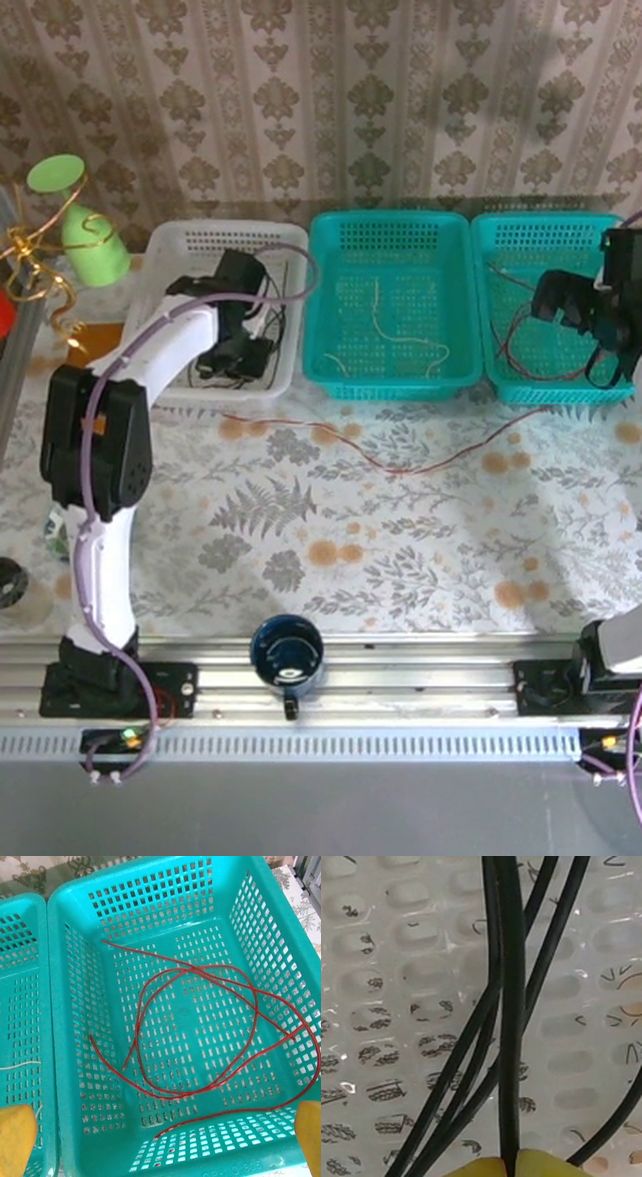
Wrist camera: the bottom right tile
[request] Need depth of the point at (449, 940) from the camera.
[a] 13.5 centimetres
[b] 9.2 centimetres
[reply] a
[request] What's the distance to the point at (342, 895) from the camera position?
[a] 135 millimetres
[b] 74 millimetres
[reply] a
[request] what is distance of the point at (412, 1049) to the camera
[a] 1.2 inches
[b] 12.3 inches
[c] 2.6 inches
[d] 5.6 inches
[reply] d
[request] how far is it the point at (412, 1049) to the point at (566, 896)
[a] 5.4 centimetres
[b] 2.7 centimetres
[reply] a
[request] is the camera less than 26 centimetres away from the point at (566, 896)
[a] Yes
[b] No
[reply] a
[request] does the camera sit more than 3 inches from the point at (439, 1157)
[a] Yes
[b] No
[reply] a
